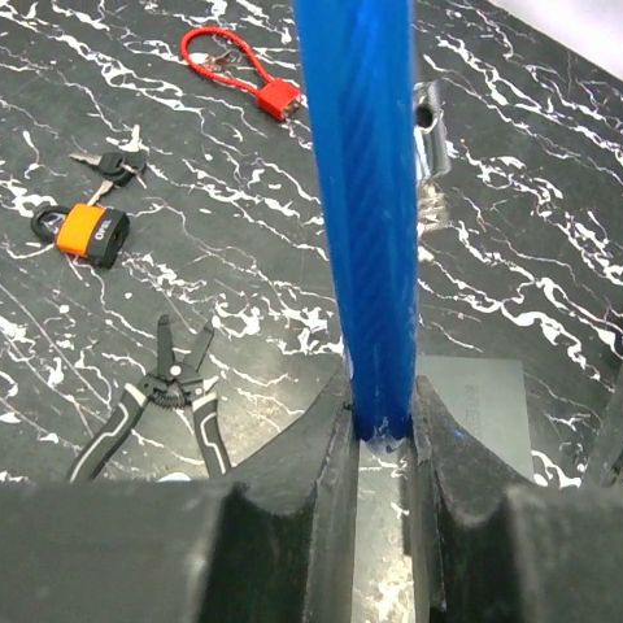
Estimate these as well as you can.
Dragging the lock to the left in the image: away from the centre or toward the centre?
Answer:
Away from the centre.
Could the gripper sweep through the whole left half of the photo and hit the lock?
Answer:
Yes.
